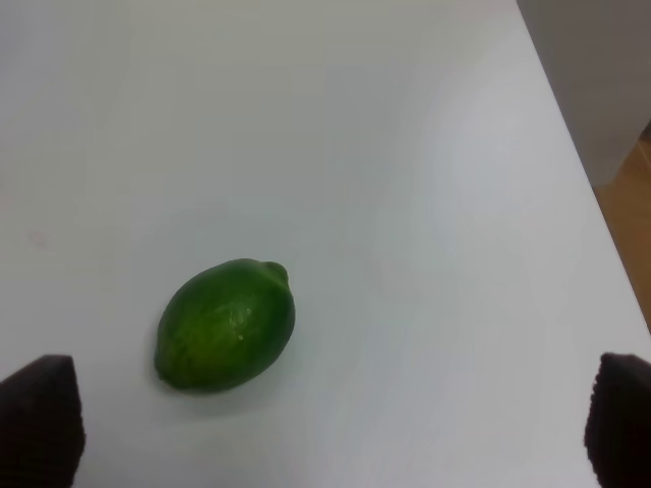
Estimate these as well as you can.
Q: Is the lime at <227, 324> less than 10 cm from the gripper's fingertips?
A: nope
